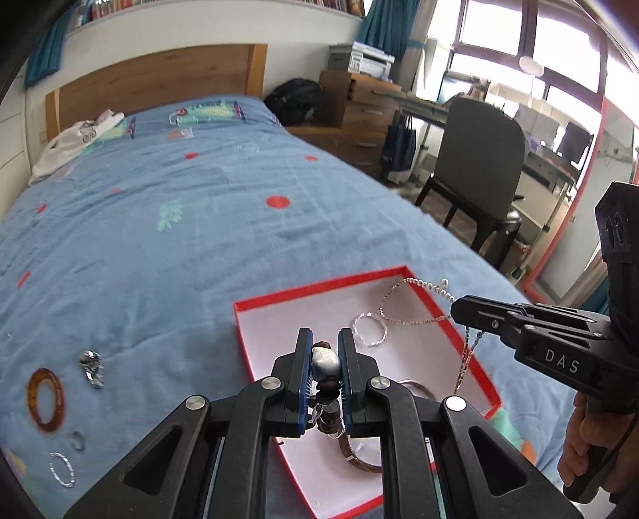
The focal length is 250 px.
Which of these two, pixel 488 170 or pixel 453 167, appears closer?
pixel 488 170

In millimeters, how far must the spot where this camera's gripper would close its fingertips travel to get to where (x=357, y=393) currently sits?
58

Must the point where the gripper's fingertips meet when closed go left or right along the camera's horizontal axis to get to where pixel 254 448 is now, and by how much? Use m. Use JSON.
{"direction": "left", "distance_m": 0.017}

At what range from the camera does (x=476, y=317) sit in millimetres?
138

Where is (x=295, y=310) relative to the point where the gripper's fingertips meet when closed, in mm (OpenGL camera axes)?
(-30, -5, -126)

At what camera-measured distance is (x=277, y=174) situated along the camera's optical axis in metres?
0.533

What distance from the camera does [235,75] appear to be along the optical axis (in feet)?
3.649

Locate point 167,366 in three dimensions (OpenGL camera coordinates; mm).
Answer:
(-148, -89, -185)

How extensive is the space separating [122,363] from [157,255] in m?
0.165

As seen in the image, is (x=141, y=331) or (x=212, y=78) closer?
(x=141, y=331)

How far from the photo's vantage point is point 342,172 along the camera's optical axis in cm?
61.6

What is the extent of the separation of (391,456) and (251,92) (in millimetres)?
1781

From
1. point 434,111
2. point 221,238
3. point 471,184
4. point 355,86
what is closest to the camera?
point 221,238

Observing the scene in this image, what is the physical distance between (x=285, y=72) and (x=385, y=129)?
2.801 feet

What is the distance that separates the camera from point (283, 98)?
49.14 inches

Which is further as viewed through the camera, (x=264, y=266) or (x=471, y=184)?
(x=471, y=184)

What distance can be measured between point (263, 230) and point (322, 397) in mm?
304

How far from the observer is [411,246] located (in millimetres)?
381

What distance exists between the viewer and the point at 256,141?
73.1cm

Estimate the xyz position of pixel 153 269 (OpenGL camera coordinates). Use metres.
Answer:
(-0.225, 0.004, -0.268)

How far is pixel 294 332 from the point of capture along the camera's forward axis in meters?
0.244

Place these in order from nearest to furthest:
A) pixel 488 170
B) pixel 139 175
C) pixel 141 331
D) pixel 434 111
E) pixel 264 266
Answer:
pixel 141 331, pixel 264 266, pixel 139 175, pixel 488 170, pixel 434 111

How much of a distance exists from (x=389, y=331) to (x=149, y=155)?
825 millimetres

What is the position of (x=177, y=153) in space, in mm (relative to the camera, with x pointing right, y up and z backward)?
(-446, 361, -585)

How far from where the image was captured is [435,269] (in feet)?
1.134

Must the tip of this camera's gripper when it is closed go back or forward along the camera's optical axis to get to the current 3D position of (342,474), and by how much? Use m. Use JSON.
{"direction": "forward", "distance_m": 0.022}

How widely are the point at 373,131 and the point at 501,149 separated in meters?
1.103
